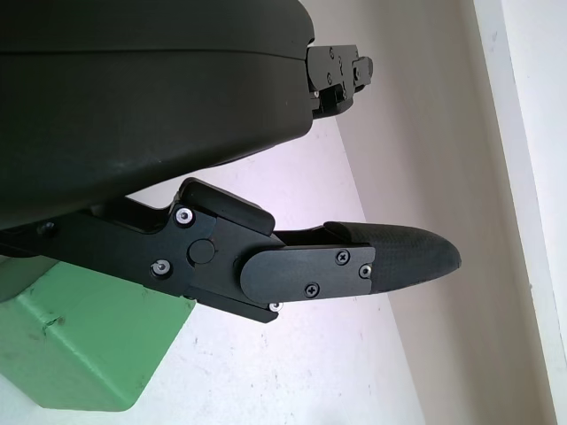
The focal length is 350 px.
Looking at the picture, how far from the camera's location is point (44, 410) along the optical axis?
0.366 feet
